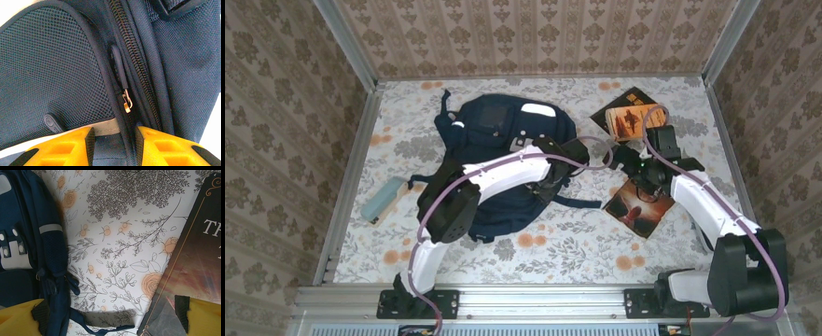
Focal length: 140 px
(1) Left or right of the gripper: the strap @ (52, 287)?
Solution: left
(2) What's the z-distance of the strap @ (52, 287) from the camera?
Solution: 0.217 m
